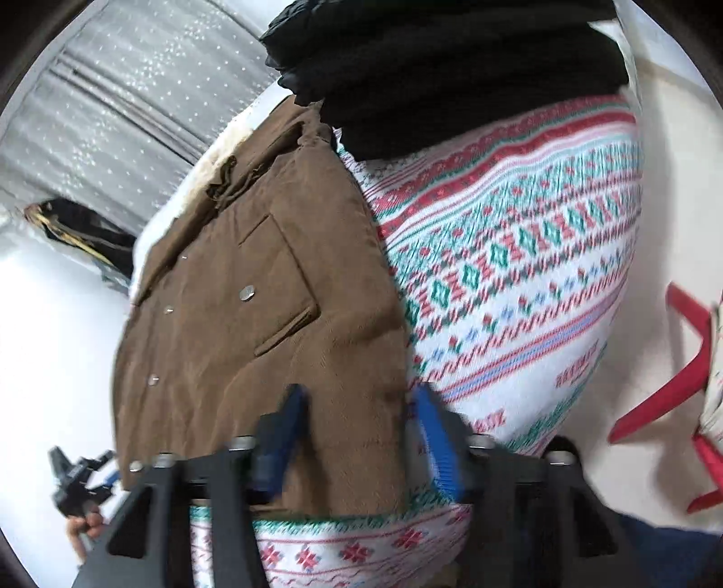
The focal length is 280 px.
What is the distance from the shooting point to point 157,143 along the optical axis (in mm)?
1447

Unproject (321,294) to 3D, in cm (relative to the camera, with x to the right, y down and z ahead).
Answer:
(-2.3, -1.3, 15.8)

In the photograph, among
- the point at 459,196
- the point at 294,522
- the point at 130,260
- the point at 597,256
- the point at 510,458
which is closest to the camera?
the point at 510,458

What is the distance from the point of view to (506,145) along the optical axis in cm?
14.1

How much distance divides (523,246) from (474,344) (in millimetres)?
55

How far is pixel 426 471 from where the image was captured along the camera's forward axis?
4.16 inches

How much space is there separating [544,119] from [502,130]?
0.035 m

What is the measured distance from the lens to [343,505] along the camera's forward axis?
9.7 centimetres

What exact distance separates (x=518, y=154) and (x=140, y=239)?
162.4cm

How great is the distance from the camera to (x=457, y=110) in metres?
0.151

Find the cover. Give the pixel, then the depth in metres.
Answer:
[519, 280], 0.113 metres

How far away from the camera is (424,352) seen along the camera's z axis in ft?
0.424

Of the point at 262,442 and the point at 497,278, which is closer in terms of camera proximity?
the point at 262,442

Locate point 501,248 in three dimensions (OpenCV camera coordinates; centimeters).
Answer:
(6.9, -3.5, 12.4)

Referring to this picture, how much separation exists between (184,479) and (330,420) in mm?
66

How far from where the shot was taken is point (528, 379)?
0.098m

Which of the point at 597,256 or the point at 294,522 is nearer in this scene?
the point at 597,256

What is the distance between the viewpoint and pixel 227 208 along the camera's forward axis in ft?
1.049
